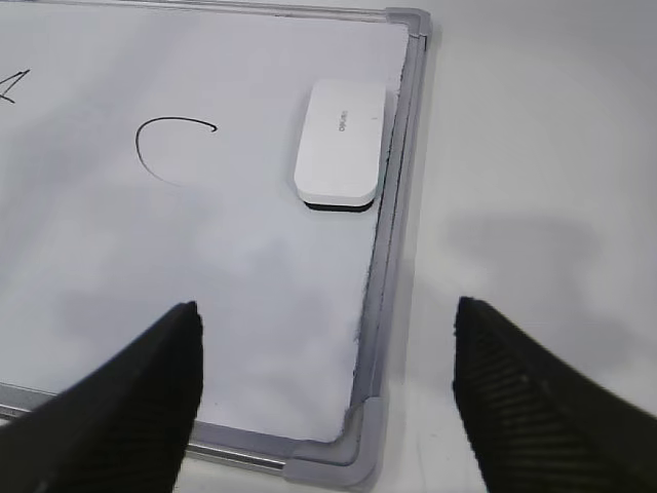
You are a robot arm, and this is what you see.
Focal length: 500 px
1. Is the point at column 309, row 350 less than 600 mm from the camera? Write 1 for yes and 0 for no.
1
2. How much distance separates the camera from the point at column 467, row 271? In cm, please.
35.0 cm
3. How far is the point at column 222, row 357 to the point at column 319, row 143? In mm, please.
171 mm
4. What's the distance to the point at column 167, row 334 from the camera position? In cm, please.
9.9 cm
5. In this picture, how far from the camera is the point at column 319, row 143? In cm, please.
38.2 cm
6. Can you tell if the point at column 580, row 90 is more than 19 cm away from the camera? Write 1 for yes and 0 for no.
1
